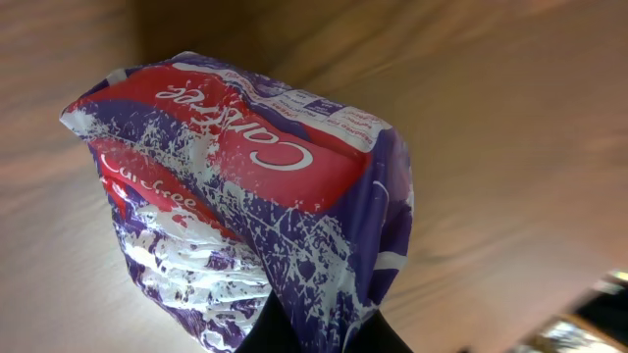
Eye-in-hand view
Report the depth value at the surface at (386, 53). About 0.234 meters from the camera.
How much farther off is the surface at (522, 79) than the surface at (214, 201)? The surface at (522, 79) sits 0.215 meters further back.
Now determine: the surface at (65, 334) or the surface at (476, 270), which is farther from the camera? The surface at (476, 270) is further away.
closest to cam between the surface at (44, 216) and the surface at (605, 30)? The surface at (44, 216) is in front.
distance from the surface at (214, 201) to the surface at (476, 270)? 0.372 meters
